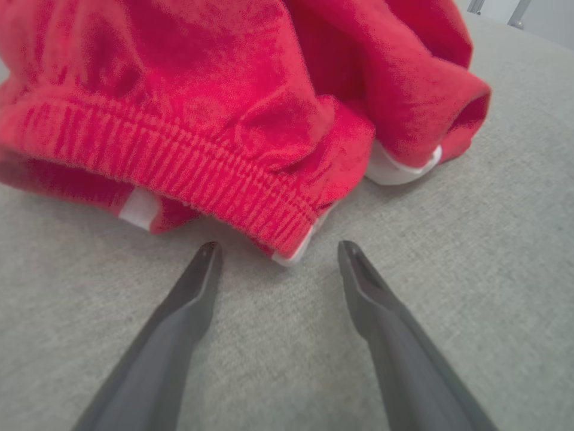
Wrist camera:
Input: Estimate, in the real 3D scene, the distance from the surface at (245, 86) to the surface at (6, 334). [m] Leave out the unit.
Output: 0.104
Input: What's the depth to the surface at (6, 334) in m? Leave out the unit.
Output: 0.083
Input: how far away is the surface at (130, 278) from the camera in this shot
[m] Leave out the unit.
Output: 0.101
Input: depth from camera for the surface at (245, 86)
[m] Leave out the unit.
Output: 0.088
